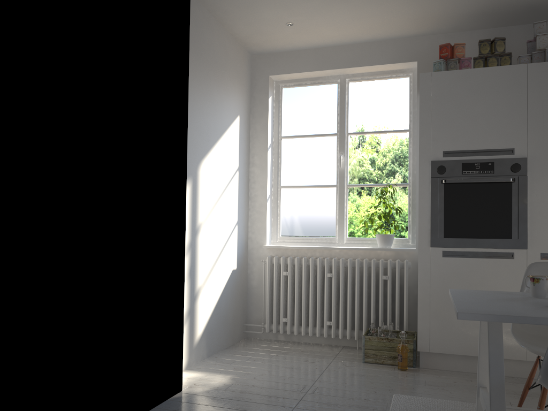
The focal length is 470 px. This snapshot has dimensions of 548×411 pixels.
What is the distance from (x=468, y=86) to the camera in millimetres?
3282

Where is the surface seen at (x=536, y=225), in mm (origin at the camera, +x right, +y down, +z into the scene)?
(1729, 6, 3123)

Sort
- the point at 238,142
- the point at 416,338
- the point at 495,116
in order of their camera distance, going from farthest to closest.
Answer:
the point at 238,142
the point at 416,338
the point at 495,116

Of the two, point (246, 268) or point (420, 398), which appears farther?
point (246, 268)

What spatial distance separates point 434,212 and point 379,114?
378 inches

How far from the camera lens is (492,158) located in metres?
3.22

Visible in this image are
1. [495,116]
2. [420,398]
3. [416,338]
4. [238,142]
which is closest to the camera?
[420,398]

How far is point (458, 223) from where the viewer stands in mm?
3275

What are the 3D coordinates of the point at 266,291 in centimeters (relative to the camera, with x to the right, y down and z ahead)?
(-7, 60, 424)

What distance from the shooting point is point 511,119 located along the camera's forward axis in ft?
10.5

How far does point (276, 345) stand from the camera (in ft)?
13.0

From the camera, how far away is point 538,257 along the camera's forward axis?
311 cm

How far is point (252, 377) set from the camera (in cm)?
307

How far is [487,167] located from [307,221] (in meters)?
1.64

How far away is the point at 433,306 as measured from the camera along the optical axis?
331 centimetres

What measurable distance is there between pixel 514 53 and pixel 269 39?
1.94m

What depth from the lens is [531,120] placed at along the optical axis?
3.15 metres

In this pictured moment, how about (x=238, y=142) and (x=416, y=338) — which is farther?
(x=238, y=142)

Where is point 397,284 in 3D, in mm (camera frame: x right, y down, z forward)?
(977, 476, 3738)

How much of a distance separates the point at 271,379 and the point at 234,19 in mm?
2648

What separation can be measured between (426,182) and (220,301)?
180cm

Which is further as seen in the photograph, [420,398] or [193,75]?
[193,75]

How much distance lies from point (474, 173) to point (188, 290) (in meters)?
2.12
